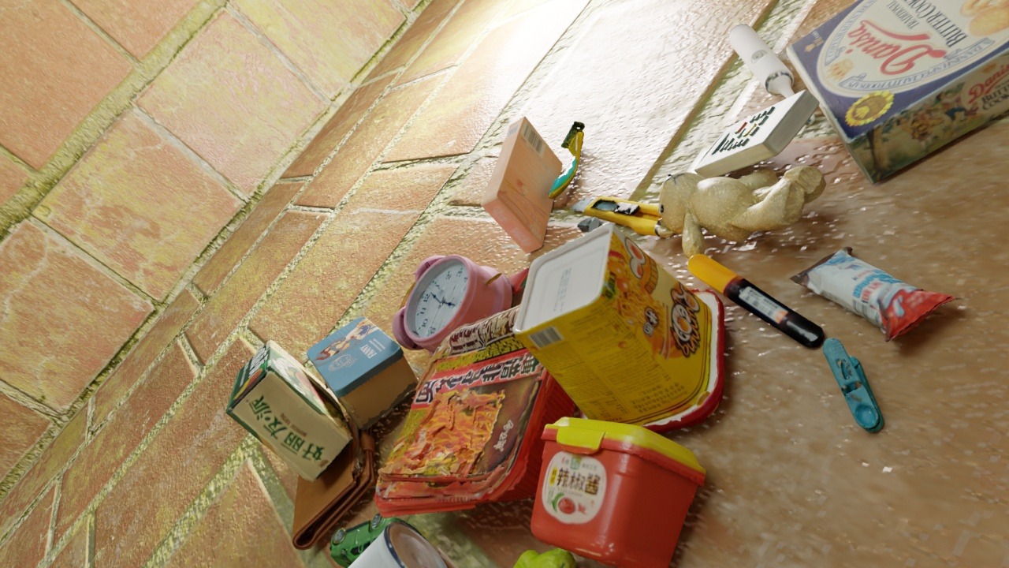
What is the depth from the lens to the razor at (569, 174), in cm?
86.4
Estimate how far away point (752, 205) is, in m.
0.53
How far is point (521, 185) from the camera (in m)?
0.83
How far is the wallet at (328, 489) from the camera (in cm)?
76.2
